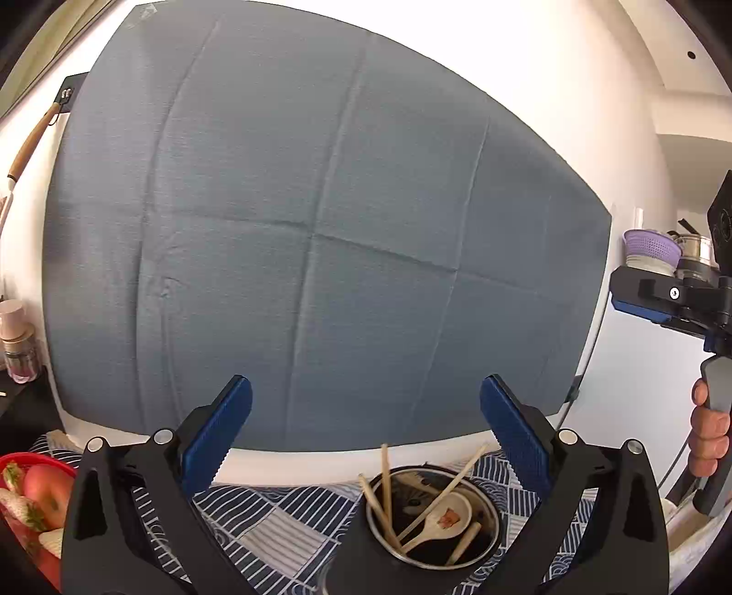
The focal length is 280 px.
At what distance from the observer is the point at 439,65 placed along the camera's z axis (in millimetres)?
298

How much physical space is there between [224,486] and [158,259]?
0.921 feet

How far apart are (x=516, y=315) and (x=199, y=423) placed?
502mm

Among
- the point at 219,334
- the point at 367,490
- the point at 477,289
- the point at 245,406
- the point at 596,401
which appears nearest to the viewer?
the point at 245,406

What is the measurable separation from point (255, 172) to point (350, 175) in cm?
10.7

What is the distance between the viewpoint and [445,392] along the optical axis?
432 millimetres

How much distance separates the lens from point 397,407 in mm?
403

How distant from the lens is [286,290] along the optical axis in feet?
0.994

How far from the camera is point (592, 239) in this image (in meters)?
0.530

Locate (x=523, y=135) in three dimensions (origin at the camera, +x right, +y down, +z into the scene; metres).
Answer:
(0.280, -0.286, 0.377)

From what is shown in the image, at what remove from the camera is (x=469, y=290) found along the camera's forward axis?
39.7cm

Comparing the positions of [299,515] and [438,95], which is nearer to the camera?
[299,515]

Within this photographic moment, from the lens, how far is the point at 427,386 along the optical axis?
412 mm

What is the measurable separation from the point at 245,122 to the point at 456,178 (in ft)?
0.917

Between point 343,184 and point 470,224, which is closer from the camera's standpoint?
point 343,184

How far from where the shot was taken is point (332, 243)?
310 mm

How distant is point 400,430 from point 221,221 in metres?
0.397

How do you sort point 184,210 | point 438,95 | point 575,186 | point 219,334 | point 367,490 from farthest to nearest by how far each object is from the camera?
point 575,186 → point 438,95 → point 219,334 → point 184,210 → point 367,490

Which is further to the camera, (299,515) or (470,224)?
(470,224)

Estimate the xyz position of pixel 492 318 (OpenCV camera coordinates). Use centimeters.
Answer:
(21.1, 3.3, 43.1)

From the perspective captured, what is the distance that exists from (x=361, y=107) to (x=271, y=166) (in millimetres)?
132

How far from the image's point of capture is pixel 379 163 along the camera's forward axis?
12.16 inches

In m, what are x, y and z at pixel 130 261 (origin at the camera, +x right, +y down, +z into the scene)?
(-0.260, -0.041, 0.231)
